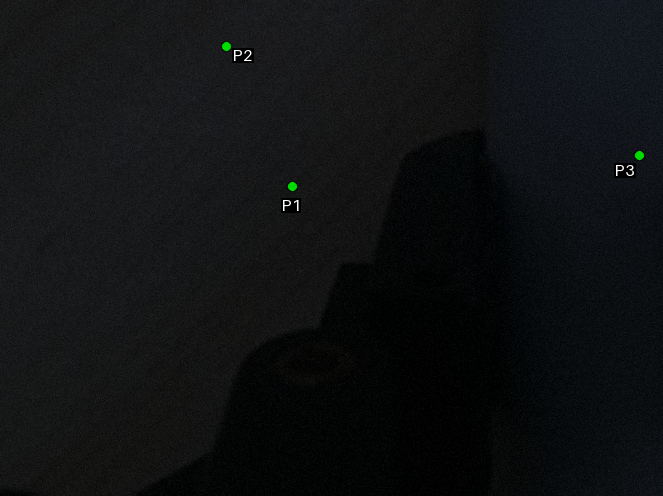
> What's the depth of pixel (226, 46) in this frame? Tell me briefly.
Close to 11.1 cm.
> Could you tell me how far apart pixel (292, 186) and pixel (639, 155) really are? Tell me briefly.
~4.3 cm
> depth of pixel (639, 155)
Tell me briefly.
Roughly 8.4 cm from the viewpoint.
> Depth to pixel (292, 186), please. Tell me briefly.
11.3 cm, roughly.
